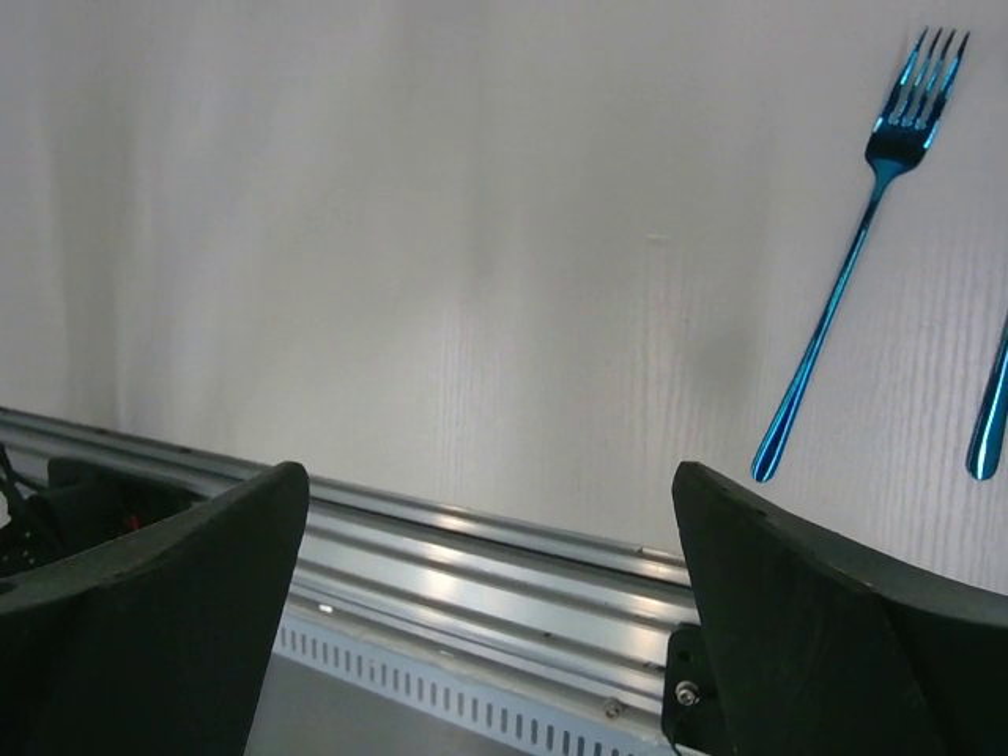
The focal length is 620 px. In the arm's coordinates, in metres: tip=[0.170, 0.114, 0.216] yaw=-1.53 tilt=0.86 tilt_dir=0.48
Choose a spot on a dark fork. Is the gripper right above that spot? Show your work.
Dark fork: at (904, 129)
Going straight down, the gripper lands at: (663, 382)
Gap right in the image ~ 0.104 m
Gap up in the image ~ 0.120 m
Image right, in the arm's axes = (cos(yaw), sin(yaw)) = (cos(-1.53), sin(-1.53)) = (0.041, -0.999)
Image up, in the arm's axes = (-sin(yaw), cos(yaw)) = (0.999, 0.041)
Move = gap right * image right + gap up * image up = 0.104 * (0.041, -0.999) + 0.120 * (0.999, 0.041) = (0.124, -0.099) m
Target = tip + move = (0.170, 0.114) + (0.124, -0.099) = (0.294, 0.015) m
Distance to move = sqrt(0.124**2 + (-0.099)**2) = 0.159 m
Lined up (within 0.02 m)? 0.159 >= 0.02, so no
